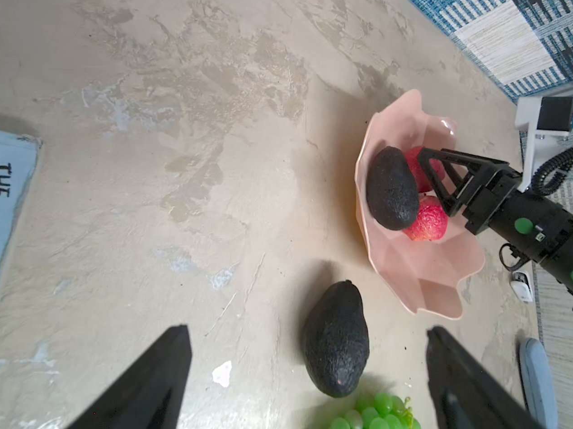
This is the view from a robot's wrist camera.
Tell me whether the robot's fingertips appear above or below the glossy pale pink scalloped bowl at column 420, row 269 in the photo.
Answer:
below
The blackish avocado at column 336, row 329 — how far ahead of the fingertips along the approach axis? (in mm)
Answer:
about 118 mm
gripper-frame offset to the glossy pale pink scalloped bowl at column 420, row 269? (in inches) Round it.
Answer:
right: 6 in, then down: 8 in, then forward: 9 in
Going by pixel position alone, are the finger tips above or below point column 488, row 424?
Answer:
above
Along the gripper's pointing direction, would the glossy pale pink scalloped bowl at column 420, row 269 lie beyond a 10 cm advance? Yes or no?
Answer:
yes
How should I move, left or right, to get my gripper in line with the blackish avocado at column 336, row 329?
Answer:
right
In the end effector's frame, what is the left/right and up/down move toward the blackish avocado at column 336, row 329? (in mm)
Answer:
right: 29 mm, then down: 148 mm
